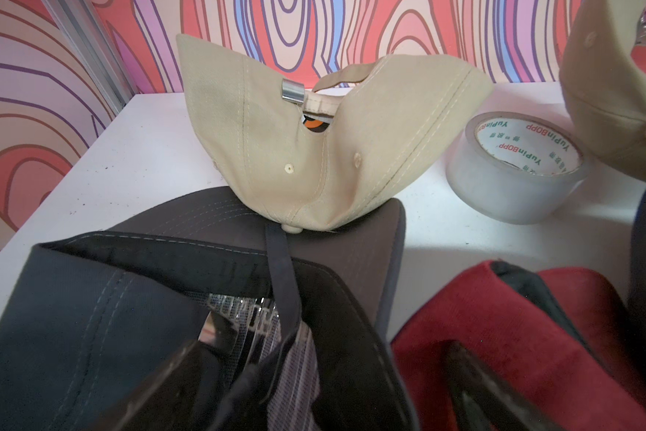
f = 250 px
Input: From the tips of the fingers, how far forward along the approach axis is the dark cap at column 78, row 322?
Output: 0.5 inches.
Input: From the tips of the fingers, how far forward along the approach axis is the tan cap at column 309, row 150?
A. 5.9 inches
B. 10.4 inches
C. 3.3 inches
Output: A
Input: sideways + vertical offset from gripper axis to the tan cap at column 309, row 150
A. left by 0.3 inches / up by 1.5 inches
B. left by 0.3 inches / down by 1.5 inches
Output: A
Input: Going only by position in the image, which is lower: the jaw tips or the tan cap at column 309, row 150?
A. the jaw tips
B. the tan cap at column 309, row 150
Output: A
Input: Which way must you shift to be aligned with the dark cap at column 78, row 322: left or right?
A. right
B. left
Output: B
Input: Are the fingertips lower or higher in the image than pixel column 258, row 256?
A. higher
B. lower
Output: B
